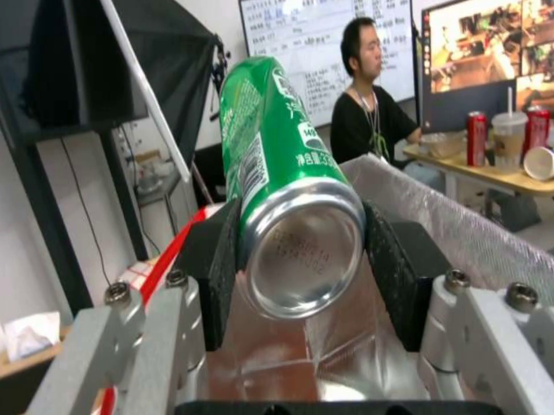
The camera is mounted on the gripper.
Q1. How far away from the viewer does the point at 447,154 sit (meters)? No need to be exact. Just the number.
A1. 1.19

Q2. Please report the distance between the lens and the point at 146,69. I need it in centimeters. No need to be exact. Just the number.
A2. 109

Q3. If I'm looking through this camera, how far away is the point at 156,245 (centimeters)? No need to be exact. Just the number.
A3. 159

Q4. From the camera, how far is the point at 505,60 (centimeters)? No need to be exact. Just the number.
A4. 100

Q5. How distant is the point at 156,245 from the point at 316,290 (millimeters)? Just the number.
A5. 1626

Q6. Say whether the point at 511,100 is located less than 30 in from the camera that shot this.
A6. No.

